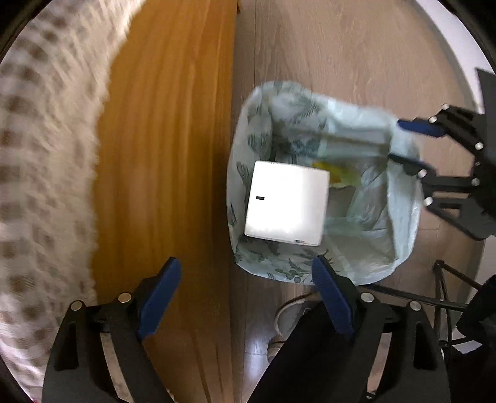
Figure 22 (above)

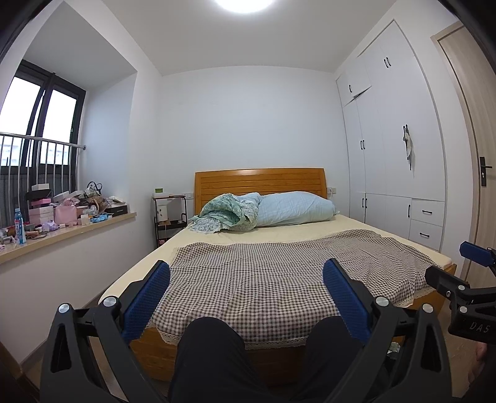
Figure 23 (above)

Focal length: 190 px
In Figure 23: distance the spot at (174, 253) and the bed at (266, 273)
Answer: 525 millimeters.
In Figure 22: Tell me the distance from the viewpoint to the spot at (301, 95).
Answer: 165 millimeters.
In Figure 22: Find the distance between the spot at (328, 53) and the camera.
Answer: 326 millimeters.
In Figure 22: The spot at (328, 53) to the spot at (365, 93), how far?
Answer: 138 millimeters.
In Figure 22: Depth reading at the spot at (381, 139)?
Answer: 180 millimeters.
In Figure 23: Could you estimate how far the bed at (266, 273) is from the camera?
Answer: 802 millimeters.
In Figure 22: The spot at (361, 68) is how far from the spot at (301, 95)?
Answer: 365 millimeters.
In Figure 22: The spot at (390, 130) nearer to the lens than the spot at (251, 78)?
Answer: Yes.
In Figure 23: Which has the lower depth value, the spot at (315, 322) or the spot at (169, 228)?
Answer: The spot at (315, 322).
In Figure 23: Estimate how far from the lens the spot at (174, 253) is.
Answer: 991 millimeters.
